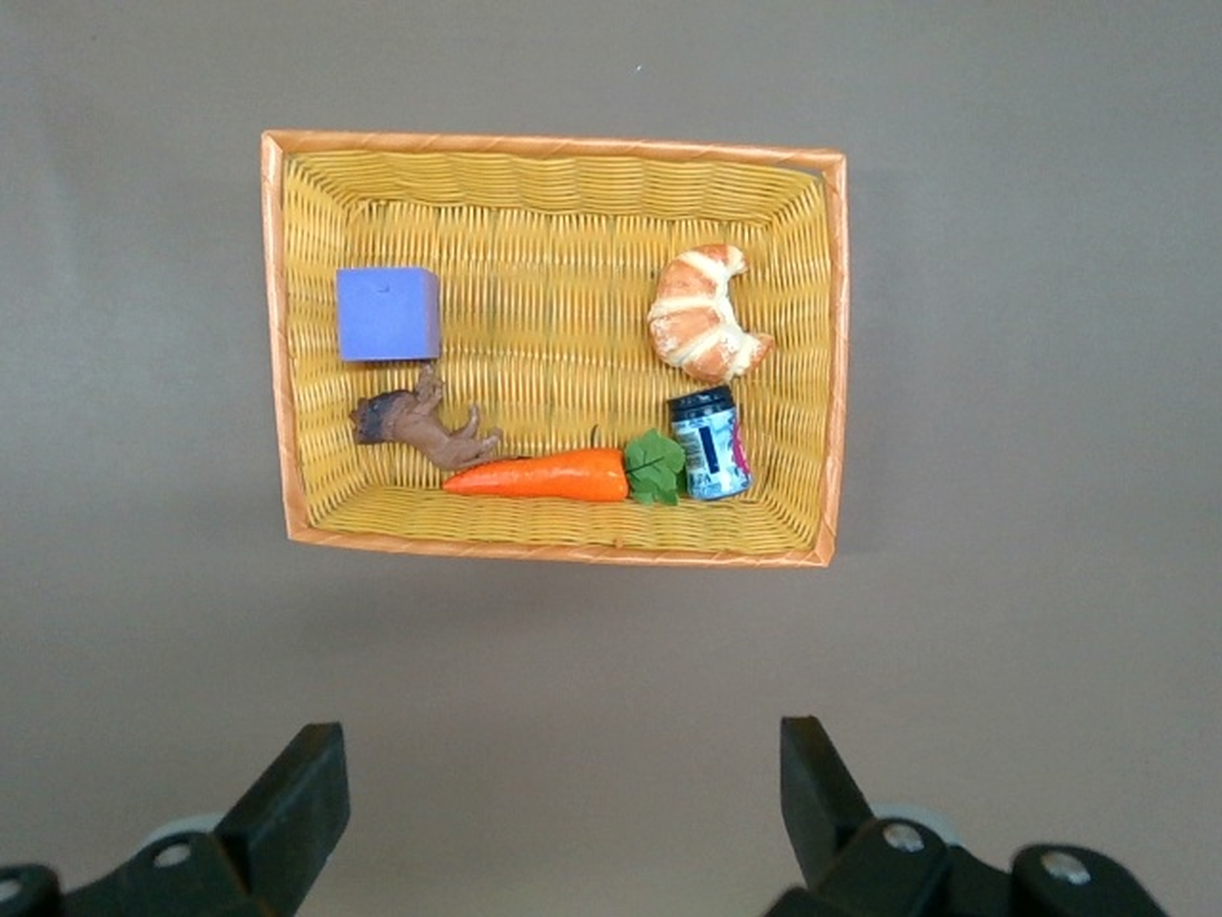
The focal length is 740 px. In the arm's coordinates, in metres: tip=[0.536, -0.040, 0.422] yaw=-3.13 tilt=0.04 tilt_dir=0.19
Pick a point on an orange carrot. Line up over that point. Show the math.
Orange carrot: pixel (587, 476)
Where the gripper would land: (617, 478)
Offset right in the image: about -0.022 m
Offset up in the image: about 0.001 m
Image right, in the arm's axes = (cos(yaw), sin(yaw)) = (cos(-3.13), sin(-3.13)) = (-1.000, -0.012)
Image up, in the arm's axes = (-sin(yaw), cos(yaw)) = (0.012, -1.000)
Move = offset right * image right + offset up * image up = -0.022 * (-1.000, -0.012) + 0.001 * (0.012, -1.000) = (0.022, -0.001) m
New position = tip + move = (0.536, -0.040) + (0.022, -0.001) = (0.558, -0.041) m
Distance to move = sqrt(0.022^2 + (-0.001)^2) = 0.022 m
Lined up already (within 0.02 m)? 0.022 >= 0.02, so no
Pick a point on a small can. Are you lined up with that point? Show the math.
Small can: pixel (701, 419)
Where the gripper would land: (617, 478)
Offset right in the image: about 0.062 m
Offset up in the image: about 0.043 m
Image right, in the arm's axes = (cos(yaw), sin(yaw)) = (cos(-3.13), sin(-3.13)) = (-1.000, -0.012)
Image up, in the arm's axes = (-sin(yaw), cos(yaw)) = (0.012, -1.000)
Move = offset right * image right + offset up * image up = 0.062 * (-1.000, -0.012) + 0.043 * (0.012, -1.000) = (-0.061, -0.044) m
New position = tip + move = (0.536, -0.040) + (-0.061, -0.044) = (0.475, -0.084) m
Distance to move = sqrt((-0.061)^2 + (-0.044)^2) = 0.075 m
Lined up (within 0.02 m)? 0.075 >= 0.02, so no
